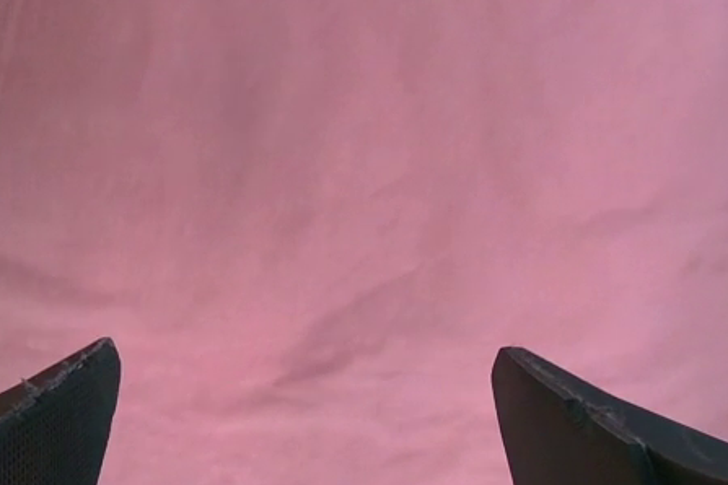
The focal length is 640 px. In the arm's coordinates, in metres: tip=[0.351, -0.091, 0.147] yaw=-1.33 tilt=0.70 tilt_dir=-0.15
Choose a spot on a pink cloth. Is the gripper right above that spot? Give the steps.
Pink cloth: pixel (321, 145)
Spot straight below the gripper: (218, 251)
Error right in the image ≈ 0.045 m
Error up in the image ≈ 0.044 m
Image right, in the arm's axes = (cos(yaw), sin(yaw)) = (cos(-1.33), sin(-1.33)) = (0.238, -0.971)
Image up, in the arm's axes = (-sin(yaw), cos(yaw)) = (0.971, 0.238)
Move = error right × image right + error up × image up = 0.045 × (0.238, -0.971) + 0.044 × (0.971, 0.238) = (0.053, -0.033) m
New position = tip + move = (0.351, -0.091) + (0.053, -0.033) = (0.404, -0.124) m
Length of the move = √(0.053² + (-0.033)²) = 0.062 m
Lined up (within 0.02 m)? 0.062 ≥ 0.02, so no
